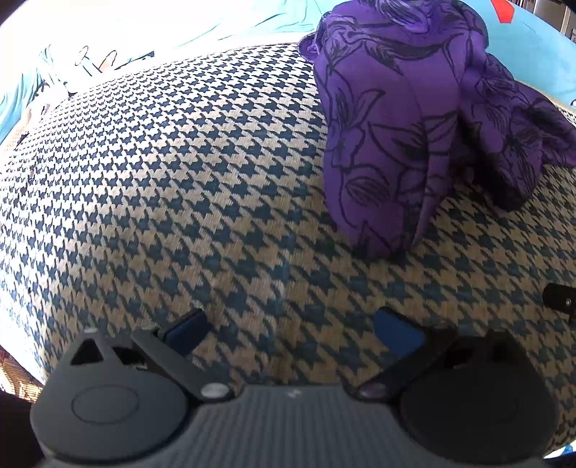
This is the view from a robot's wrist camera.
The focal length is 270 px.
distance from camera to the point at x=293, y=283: 0.159 meters
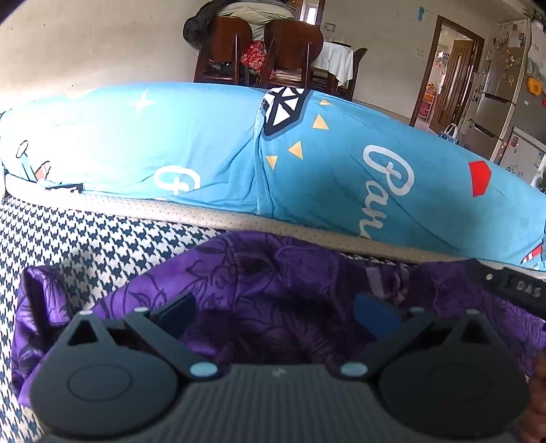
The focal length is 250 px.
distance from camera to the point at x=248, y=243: 0.231 meters
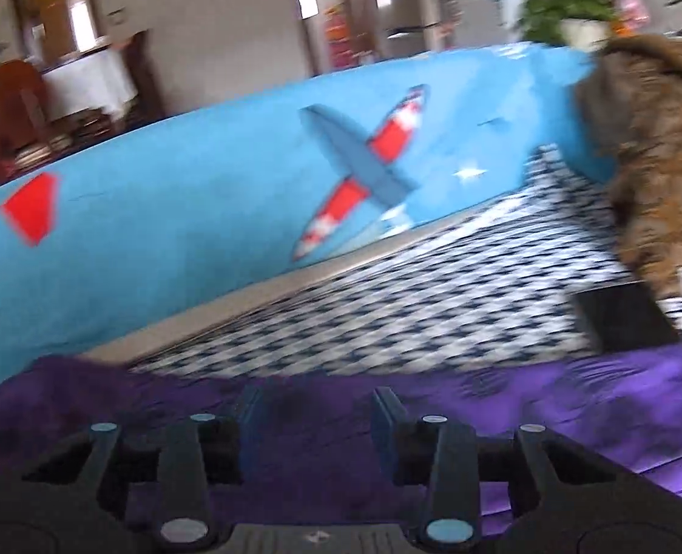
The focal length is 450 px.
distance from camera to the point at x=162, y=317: 0.376 meters
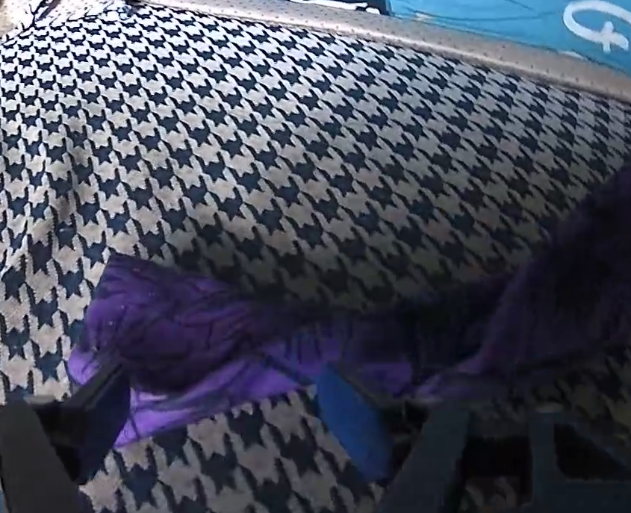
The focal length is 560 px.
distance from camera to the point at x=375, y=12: 0.443 meters
